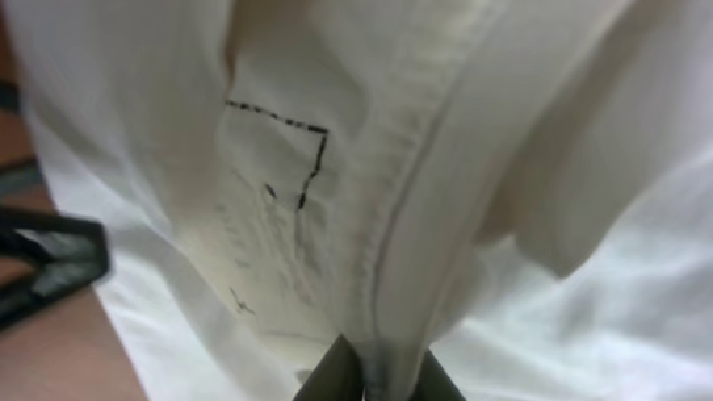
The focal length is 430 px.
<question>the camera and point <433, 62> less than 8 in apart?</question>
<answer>yep</answer>
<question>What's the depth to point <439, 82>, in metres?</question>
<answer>Somewhere near 0.116 m.</answer>
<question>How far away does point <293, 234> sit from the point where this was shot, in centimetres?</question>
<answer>It's roughly 15.0 cm from the lens.</answer>
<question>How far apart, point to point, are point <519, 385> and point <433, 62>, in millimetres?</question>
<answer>They're about 100 mm apart.</answer>
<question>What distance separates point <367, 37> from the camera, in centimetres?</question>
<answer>It's roughly 12.2 cm from the lens.</answer>
